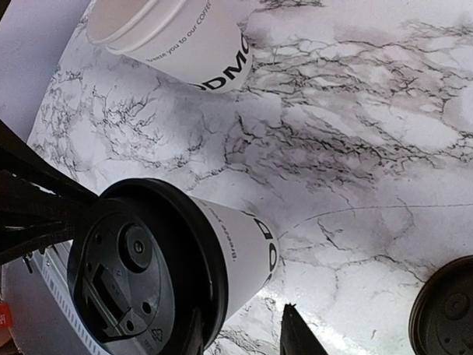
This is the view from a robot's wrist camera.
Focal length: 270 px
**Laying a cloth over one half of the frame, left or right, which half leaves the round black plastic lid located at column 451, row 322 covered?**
right

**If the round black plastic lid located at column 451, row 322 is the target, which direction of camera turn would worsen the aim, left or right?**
left

